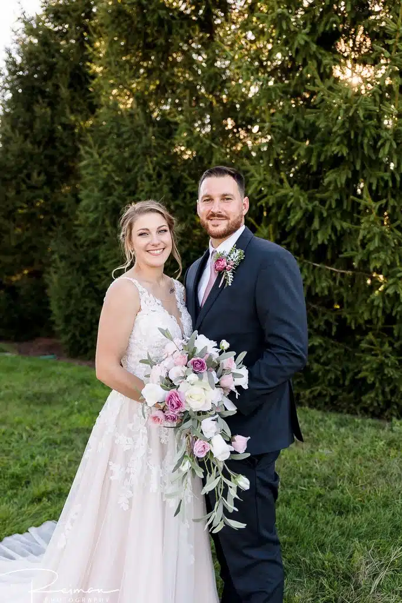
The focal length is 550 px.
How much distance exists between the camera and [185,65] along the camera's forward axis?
780cm

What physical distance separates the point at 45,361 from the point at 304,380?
16.1ft

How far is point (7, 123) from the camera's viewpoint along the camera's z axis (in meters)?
10.9

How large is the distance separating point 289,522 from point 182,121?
5018mm

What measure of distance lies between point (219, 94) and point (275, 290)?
524 cm

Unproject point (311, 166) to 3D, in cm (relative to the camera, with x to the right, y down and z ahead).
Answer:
(123, -151, 614)

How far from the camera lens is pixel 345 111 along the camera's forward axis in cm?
533

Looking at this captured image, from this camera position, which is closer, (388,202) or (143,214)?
(143,214)

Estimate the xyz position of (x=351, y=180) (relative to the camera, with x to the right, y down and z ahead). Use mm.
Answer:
(1586, -1278, 5789)

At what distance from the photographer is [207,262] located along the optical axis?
3.15 metres

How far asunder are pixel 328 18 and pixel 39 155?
22.9ft

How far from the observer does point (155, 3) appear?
7.34 metres

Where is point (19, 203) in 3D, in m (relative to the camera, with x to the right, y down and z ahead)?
(-3.63, -1.96, 10.97)

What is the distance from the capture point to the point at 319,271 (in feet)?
20.1

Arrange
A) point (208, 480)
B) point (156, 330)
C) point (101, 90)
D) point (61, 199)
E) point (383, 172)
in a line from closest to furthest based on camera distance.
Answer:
point (208, 480)
point (156, 330)
point (383, 172)
point (101, 90)
point (61, 199)

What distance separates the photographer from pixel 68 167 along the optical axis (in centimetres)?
1137

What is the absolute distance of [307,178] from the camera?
20.4 feet

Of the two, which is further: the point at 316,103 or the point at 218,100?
the point at 218,100

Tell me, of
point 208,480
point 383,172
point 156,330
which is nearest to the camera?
point 208,480

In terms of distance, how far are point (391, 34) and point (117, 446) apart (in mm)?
4594

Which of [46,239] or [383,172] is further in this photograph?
[46,239]

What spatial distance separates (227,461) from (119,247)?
5.92 meters

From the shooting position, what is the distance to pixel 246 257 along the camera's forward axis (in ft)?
9.20
